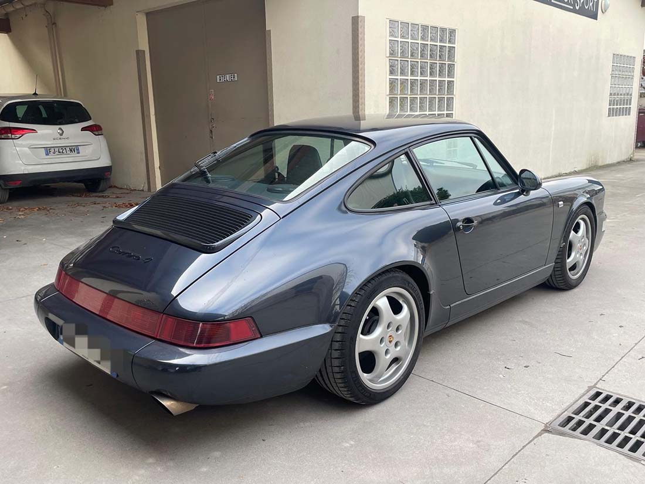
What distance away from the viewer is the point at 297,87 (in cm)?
758

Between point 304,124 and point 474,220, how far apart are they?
121cm

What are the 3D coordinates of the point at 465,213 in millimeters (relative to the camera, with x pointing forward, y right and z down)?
(3465, 844, -170)

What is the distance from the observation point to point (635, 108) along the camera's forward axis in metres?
15.2

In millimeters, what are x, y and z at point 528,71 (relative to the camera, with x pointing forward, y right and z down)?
(10648, 3732, -3088)

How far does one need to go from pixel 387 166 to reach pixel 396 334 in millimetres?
909

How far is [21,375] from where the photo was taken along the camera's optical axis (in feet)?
11.0

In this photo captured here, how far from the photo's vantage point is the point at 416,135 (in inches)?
135

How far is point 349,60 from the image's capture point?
7.07m

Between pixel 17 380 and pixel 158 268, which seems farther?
pixel 17 380

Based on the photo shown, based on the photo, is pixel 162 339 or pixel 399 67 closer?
pixel 162 339

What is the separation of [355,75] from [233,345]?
5294mm

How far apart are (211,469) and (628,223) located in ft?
21.6

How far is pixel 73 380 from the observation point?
3289 millimetres

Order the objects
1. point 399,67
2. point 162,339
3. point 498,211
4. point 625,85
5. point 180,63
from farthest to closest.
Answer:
1. point 625,85
2. point 180,63
3. point 399,67
4. point 498,211
5. point 162,339

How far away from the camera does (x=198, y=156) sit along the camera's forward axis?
32.3 ft

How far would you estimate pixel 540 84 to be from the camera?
11.1m

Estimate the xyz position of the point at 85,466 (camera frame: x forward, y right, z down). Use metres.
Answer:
(2.51, -1.01, 0.96)

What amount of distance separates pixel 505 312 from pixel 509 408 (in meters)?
1.43

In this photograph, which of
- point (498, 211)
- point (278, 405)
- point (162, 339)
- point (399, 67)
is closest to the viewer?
point (162, 339)

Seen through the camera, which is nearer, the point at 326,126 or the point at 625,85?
the point at 326,126

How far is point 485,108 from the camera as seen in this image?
961 centimetres

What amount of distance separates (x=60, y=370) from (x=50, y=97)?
23.2 feet
